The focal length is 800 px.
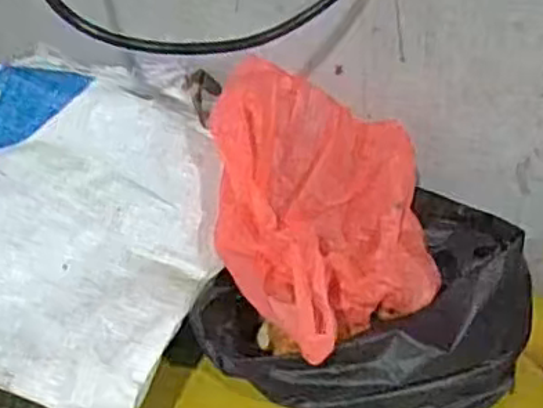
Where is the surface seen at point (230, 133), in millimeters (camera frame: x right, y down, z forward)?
(-32, -55, 633)

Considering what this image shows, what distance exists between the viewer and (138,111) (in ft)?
2.349

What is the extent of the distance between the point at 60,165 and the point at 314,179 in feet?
0.728

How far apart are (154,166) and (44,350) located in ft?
0.594

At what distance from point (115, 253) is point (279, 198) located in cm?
14.1

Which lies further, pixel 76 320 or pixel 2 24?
pixel 2 24

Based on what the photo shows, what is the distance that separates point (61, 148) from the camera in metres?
0.716

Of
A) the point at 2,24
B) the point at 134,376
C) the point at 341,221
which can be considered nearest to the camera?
the point at 134,376

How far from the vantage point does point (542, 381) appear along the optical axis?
0.663 m

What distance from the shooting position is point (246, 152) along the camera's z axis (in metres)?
0.635

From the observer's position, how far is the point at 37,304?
2.080ft

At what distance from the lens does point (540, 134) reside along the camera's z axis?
2.083 feet

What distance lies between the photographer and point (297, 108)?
2.173ft

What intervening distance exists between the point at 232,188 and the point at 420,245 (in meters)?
0.156

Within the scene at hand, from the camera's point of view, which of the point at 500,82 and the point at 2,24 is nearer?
the point at 500,82

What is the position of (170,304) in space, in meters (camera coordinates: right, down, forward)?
(-0.078, 0.079, 0.631)

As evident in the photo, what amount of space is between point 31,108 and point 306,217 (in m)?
0.277

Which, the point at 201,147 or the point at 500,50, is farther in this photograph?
the point at 201,147

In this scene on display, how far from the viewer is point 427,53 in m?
0.627

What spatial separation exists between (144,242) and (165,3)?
0.690ft

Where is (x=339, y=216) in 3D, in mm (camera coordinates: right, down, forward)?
(55, 10, 643)

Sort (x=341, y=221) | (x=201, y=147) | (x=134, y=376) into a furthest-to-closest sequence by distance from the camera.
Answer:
(x=201, y=147)
(x=341, y=221)
(x=134, y=376)

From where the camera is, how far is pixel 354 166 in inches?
25.45
